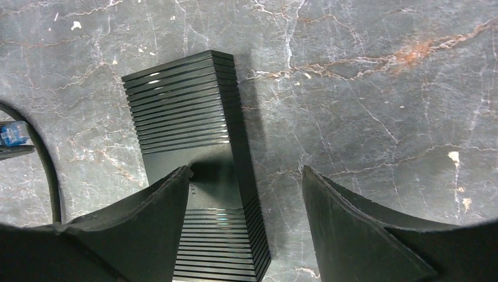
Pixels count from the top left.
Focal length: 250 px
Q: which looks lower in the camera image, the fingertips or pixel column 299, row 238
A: Pixel column 299, row 238
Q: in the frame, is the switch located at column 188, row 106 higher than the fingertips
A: Yes
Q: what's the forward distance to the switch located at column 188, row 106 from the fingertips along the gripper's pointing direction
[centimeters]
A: About 3cm
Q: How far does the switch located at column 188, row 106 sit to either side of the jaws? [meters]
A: Left by 0.03m
